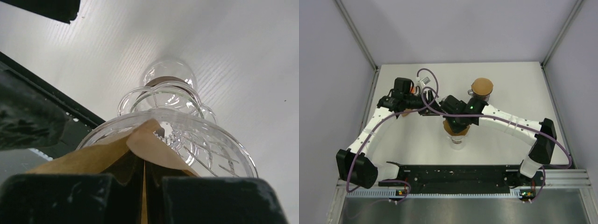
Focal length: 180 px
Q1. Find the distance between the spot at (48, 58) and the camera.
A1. 0.294 m

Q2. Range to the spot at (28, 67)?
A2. 0.304 m

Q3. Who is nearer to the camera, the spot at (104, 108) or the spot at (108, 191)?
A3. the spot at (108, 191)

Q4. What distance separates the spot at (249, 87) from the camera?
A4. 0.276 m

